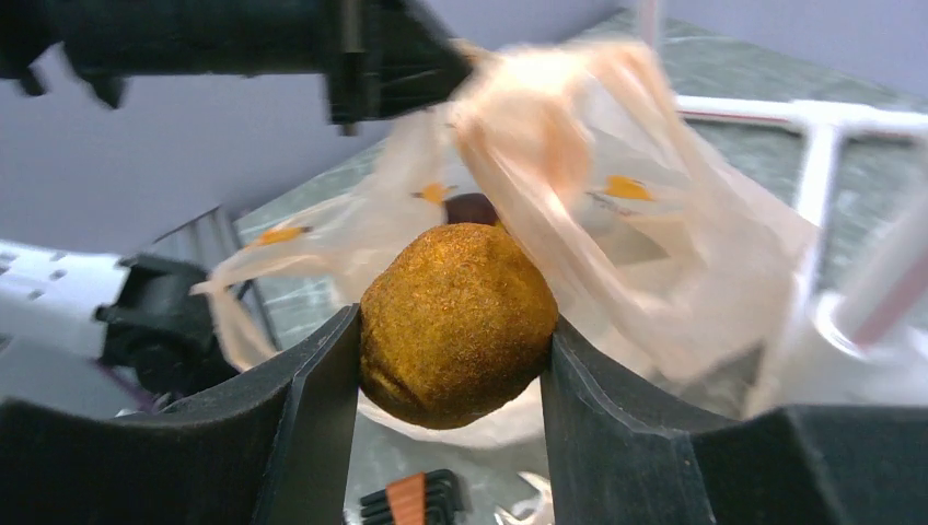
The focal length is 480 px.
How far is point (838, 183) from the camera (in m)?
0.46
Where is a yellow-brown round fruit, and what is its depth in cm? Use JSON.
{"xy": [459, 306], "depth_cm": 11.7}
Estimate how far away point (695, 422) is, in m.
0.06
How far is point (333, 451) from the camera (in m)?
0.11
